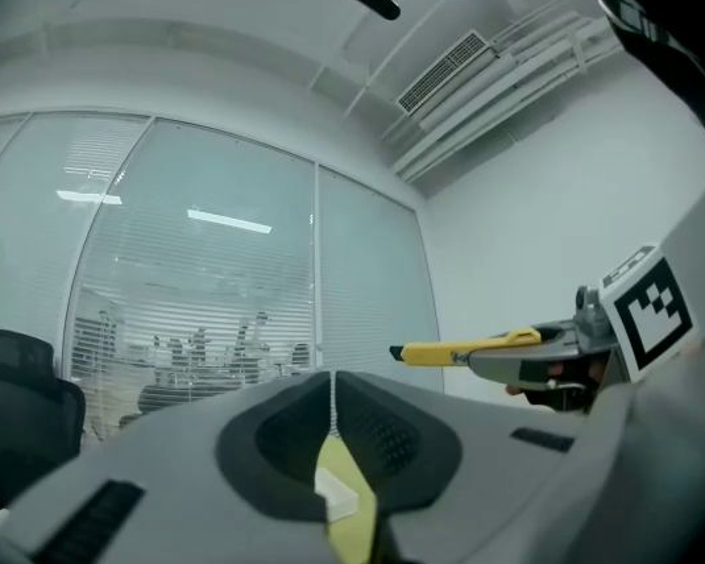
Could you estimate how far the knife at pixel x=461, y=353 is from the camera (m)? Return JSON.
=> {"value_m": 0.186}
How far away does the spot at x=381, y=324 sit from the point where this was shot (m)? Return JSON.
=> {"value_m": 1.163}
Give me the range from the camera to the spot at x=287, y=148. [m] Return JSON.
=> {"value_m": 1.094}
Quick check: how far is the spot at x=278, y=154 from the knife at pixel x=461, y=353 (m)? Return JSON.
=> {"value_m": 1.356}
